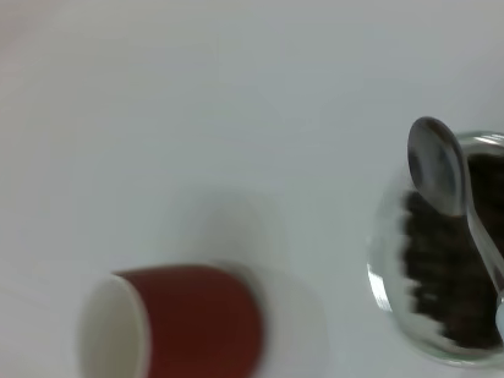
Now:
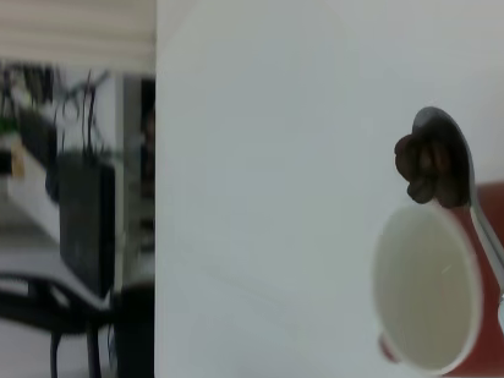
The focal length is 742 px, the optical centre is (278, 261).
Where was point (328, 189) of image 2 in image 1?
[64, 267]
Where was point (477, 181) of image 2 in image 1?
[174, 265]
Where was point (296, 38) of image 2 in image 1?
[42, 137]
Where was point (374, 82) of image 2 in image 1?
[103, 181]
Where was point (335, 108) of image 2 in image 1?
[72, 199]
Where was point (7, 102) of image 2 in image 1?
out of view
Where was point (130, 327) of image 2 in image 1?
out of view
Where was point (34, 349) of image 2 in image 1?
out of view
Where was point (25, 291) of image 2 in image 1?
out of view
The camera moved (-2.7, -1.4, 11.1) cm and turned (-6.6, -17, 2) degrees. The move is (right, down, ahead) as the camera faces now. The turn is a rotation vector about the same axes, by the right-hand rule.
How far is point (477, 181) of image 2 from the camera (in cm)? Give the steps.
In image 1: (174, 265)
Lens distortion: small
Corrected for the turn = (174, 265) rotated by (6.6, 17, -2) degrees = (395, 178)
Shift in x = 395 - 477 = -82 px
Pixels from centre = 395 - 278 = 117 px
Depth = (focal length * move right - pixels from centre * move ahead) / shift = (742 * (-2.7) - 117 * 11.1) / (-82) = (-2003.4 - 1298.7) / (-82) = -3302.1 / (-82) = 40.3 cm
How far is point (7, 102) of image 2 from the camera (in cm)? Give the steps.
In image 1: out of view, so can't triangulate
Depth: about 227.1 cm
